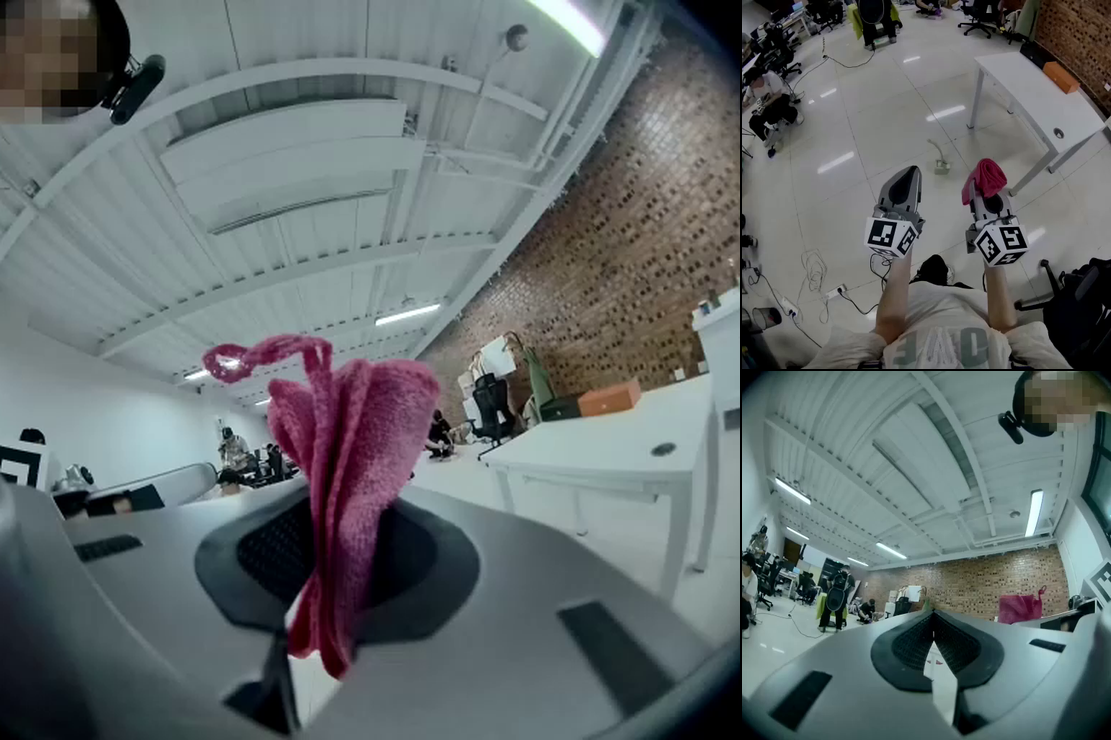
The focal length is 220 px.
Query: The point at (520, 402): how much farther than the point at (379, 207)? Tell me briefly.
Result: Just about 4.1 feet.
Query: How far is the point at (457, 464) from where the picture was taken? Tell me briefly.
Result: 10.4 feet or so.
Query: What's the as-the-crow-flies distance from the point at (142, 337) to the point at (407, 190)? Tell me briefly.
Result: I'd say 11.1 feet.
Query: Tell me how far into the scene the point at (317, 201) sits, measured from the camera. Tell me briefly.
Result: 4.3 feet or so.
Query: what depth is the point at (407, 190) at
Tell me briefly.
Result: 5.7 feet, roughly.
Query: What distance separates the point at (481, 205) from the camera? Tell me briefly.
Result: Maybe 7.0 feet.
